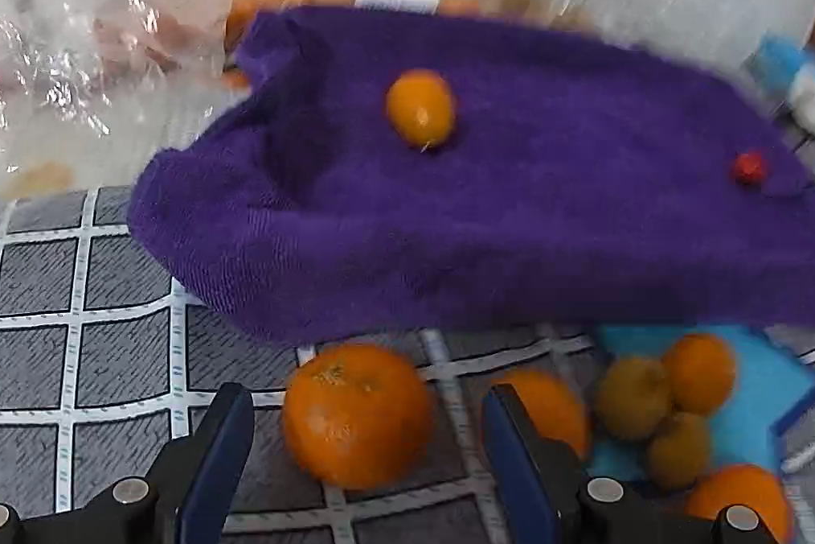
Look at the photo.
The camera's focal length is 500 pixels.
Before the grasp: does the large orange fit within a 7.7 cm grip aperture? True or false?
True

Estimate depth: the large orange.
Approximately 11.7 cm

